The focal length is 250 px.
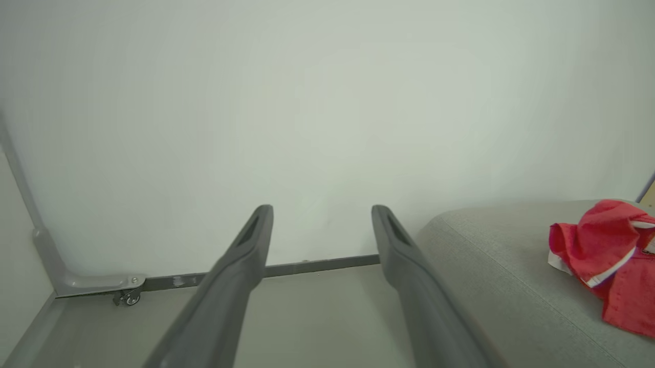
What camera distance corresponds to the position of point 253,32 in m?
0.545

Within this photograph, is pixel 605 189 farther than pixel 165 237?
Yes

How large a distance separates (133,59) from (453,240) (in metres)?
0.837

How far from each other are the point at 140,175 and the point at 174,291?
37.9 centimetres

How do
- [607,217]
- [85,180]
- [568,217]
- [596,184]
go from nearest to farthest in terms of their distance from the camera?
1. [607,217]
2. [85,180]
3. [568,217]
4. [596,184]

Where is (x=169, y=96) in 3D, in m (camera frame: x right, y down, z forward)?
(-0.365, -0.229, 0.554)

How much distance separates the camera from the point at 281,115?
0.639m

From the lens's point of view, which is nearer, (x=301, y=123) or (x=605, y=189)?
(x=301, y=123)

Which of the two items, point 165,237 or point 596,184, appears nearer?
point 165,237

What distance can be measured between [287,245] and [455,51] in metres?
0.767

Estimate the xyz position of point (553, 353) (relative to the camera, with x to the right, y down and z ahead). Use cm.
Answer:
(37.4, 26.3, 39.3)

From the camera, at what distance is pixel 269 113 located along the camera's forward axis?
628 mm

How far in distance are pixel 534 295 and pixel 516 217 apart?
264 mm

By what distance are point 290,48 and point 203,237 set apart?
569 mm

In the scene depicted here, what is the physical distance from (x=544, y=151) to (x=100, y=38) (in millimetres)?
1421

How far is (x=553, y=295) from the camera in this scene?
43.0 centimetres

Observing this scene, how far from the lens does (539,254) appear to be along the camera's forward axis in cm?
50.8

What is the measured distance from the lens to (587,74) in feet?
2.785

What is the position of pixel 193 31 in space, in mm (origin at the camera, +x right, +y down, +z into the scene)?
(-291, -355, 515)

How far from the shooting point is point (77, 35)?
46.1 centimetres

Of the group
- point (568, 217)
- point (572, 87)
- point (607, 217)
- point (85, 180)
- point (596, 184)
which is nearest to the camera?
point (607, 217)

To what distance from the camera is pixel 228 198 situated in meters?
0.698

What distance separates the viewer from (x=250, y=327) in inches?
27.02
